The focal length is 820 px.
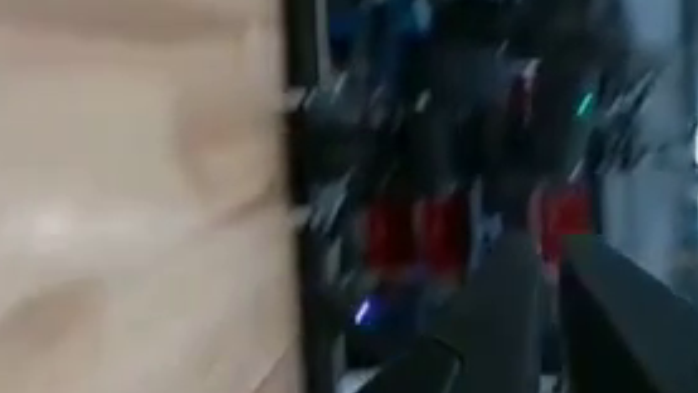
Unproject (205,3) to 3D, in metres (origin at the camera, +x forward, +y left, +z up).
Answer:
(0.554, 0.093, 0.129)

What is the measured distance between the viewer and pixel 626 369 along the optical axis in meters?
0.07

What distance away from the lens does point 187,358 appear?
51.7cm

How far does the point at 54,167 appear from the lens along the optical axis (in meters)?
0.37

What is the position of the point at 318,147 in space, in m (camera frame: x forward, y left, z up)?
(0.775, 0.025, 0.047)

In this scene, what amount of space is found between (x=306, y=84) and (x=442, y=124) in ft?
0.44

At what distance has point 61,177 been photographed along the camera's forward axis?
37.7 cm

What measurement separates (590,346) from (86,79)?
0.35m

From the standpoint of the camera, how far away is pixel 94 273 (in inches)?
15.92

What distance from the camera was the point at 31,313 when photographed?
35.3cm

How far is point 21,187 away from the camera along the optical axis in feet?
1.14

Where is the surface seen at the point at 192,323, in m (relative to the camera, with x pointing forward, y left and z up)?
(0.527, 0.092, -0.076)

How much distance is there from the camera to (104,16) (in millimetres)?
417

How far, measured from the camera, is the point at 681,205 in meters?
4.64

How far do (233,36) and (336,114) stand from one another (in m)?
0.20
